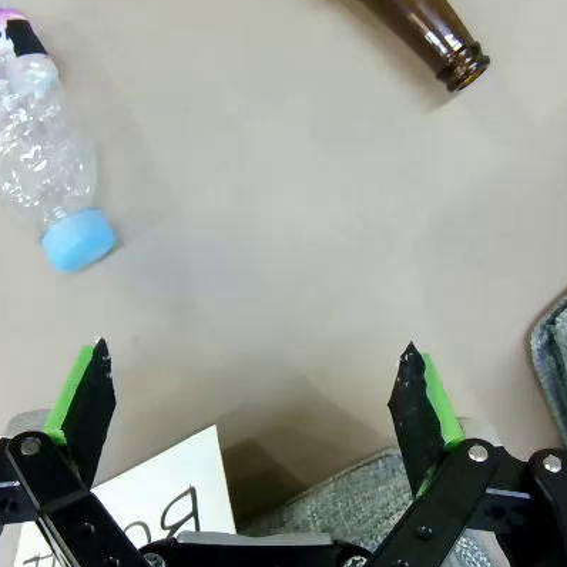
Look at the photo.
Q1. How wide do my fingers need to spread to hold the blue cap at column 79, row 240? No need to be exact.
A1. Looks like 3 centimeters.

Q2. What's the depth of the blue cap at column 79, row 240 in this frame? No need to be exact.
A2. I'd estimate 22 centimeters.

